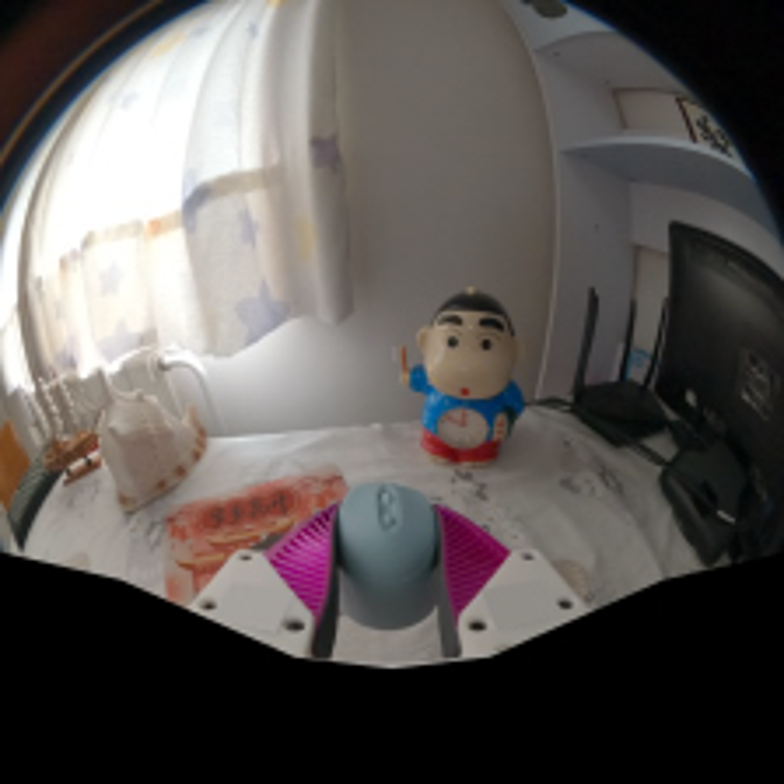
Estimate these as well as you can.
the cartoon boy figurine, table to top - 8.2 inches.
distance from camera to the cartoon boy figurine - 12.1 inches.
